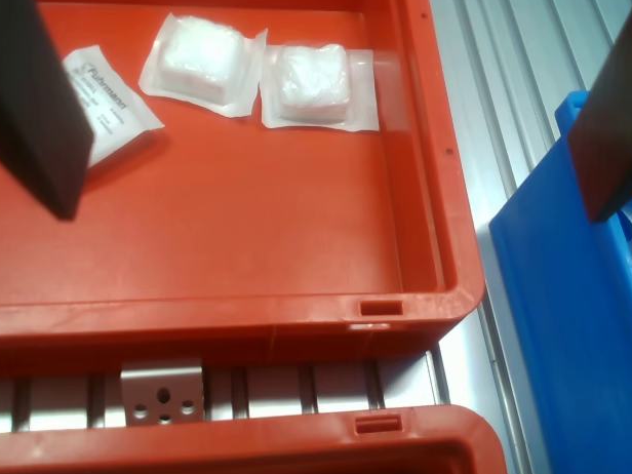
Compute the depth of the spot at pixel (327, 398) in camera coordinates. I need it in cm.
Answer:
36.9
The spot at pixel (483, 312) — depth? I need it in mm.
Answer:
406
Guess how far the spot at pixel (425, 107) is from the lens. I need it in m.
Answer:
0.371
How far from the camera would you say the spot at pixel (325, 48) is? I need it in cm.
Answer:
44.3
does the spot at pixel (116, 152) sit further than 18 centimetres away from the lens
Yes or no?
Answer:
Yes.
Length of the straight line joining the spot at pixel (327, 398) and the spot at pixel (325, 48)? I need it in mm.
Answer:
240
